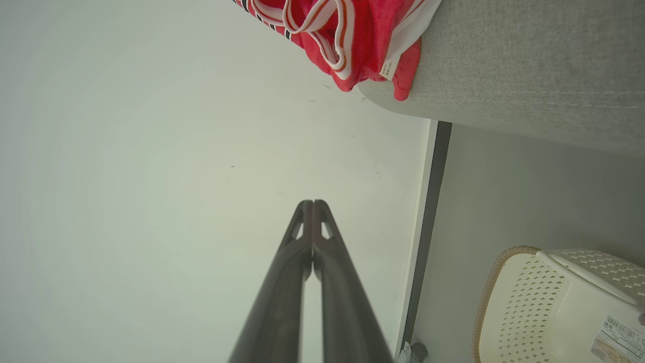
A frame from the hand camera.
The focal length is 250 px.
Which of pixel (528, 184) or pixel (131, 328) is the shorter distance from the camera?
Pixel (528, 184) is the nearer one.
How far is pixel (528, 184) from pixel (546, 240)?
0.113 m or so.
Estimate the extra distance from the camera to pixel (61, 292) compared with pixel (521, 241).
It's 0.217 m deeper.
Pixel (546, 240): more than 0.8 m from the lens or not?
No.
